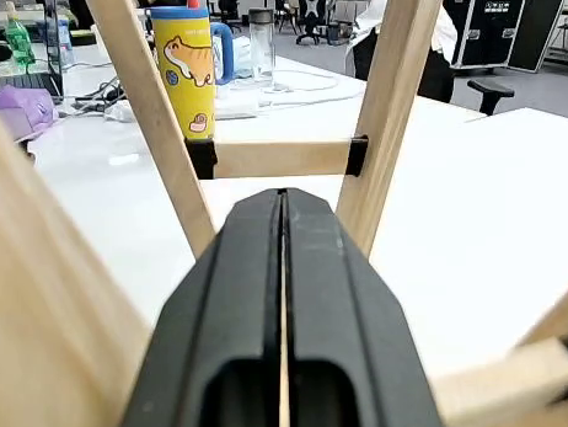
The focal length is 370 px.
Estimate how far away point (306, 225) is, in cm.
7.8
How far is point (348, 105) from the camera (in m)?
0.803
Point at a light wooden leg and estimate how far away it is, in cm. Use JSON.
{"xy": [412, 11], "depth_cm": 16.7}
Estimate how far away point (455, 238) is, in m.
0.380
